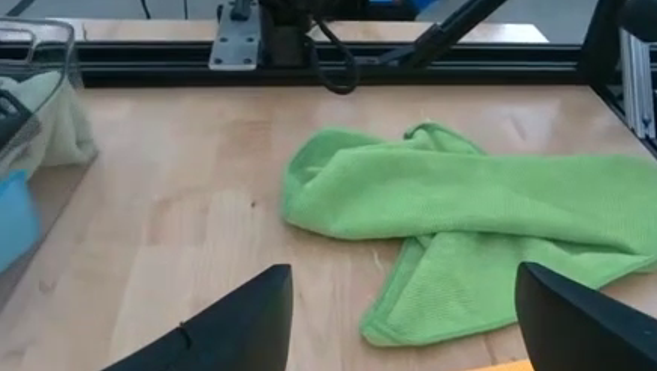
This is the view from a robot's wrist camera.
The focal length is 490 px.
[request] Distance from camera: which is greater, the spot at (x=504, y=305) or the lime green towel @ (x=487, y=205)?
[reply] The lime green towel @ (x=487, y=205) is further.
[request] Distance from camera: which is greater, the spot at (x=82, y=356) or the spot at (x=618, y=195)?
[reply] The spot at (x=618, y=195) is further.
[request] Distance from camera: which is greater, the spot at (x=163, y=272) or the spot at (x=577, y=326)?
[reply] The spot at (x=163, y=272) is further.
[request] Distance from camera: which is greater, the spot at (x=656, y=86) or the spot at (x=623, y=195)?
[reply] The spot at (x=656, y=86) is further.
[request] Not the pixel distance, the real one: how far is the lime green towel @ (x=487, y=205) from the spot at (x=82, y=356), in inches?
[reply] That's roughly 11.5 inches.
